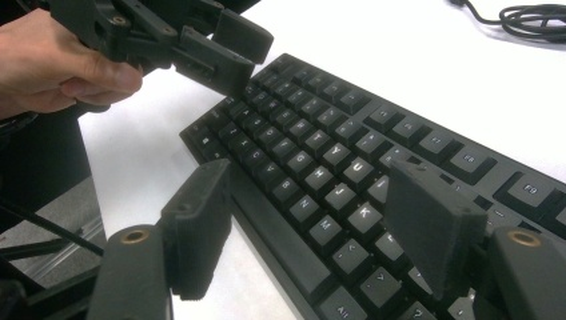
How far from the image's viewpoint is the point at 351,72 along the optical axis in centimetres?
26.0

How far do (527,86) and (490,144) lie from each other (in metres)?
0.057

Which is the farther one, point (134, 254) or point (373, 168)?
point (373, 168)

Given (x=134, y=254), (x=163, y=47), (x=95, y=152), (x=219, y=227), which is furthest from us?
(x=95, y=152)

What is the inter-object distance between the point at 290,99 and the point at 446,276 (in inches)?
7.03

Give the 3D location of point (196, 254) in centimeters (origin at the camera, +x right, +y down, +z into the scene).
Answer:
(-2.1, 2.3, 6.9)

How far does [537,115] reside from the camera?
0.176 meters

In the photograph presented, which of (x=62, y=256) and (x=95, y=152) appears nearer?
(x=95, y=152)

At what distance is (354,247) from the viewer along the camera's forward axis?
0.142 m

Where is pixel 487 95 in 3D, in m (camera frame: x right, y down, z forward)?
(0.140, -0.044, 0.197)

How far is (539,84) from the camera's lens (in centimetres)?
18.8

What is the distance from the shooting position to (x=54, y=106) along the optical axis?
21.2 centimetres

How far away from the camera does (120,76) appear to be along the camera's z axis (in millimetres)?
177

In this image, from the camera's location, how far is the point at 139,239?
0.215 ft

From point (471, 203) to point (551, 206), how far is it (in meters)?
0.087

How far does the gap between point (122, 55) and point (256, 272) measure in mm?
140

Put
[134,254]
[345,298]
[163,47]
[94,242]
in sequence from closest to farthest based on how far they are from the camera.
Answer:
[134,254]
[345,298]
[163,47]
[94,242]

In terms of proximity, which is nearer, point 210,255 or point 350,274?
point 210,255

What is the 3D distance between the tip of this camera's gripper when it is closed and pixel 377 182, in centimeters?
6.3

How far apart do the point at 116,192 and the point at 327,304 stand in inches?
8.60

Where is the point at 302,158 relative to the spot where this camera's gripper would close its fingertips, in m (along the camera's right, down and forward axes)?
(0.004, -0.008, 0.075)

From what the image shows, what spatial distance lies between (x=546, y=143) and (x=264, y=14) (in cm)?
35.3

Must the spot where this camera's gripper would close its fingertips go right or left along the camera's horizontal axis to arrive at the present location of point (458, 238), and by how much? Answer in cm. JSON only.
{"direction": "right", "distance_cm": 3.2}

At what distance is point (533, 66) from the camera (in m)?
0.199

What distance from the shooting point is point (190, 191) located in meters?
0.080

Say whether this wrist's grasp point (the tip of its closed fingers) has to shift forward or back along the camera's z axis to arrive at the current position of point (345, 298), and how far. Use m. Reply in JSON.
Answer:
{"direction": "forward", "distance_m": 0.018}

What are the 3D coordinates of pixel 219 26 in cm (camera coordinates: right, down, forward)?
(-4.5, -9.7, 20.8)
